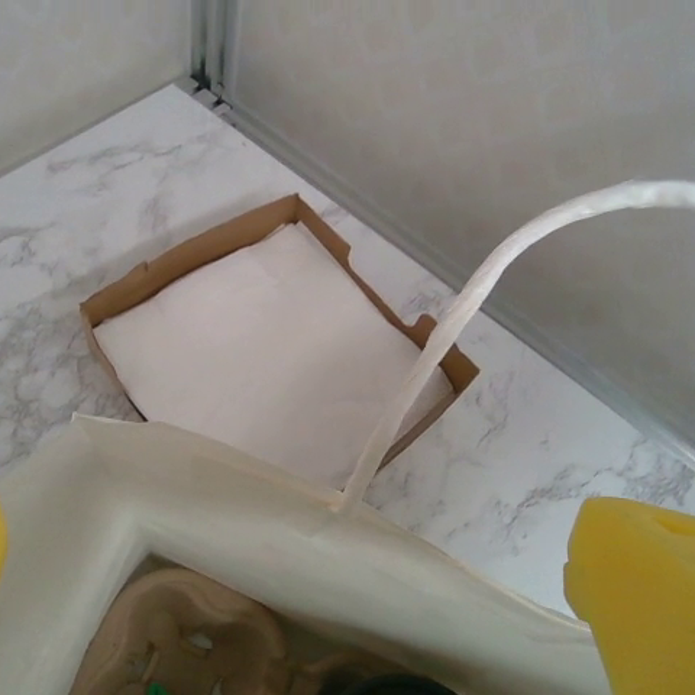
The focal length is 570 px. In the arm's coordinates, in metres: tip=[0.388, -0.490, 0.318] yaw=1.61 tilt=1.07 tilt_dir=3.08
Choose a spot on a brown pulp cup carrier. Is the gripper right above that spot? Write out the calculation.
Brown pulp cup carrier: pixel (184, 637)
Where the gripper would land: (205, 640)
Offset right in the image ≈ -0.013 m
Offset up in the image ≈ 0.002 m
Image right, in the arm's axes = (cos(yaw), sin(yaw)) = (cos(1.61), sin(1.61)) = (-0.039, 0.999)
Image up, in the arm's axes = (-sin(yaw), cos(yaw)) = (-0.999, -0.039)
Move = offset right × image right + offset up × image up = -0.013 × (-0.039, 0.999) + 0.002 × (-0.999, -0.039) = (-0.001, -0.013) m
New position = tip + move = (0.388, -0.490) + (-0.001, -0.013) = (0.387, -0.503) m
Distance to move = √((-0.001)² + (-0.013)²) = 0.013 m
Lined up (within 0.02 m)? 0.013 < 0.02, so yes
